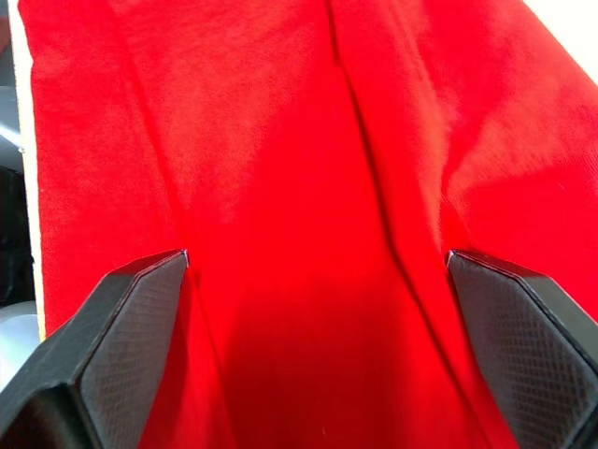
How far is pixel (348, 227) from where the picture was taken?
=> Around 0.104 m.
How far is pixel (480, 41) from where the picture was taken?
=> Around 0.114 m.
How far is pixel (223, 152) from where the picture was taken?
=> Around 0.113 m.
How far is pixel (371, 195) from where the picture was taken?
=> Around 0.106 m.
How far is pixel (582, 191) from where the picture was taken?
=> Around 0.099 m.
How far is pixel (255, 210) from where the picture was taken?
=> Around 0.108 m.
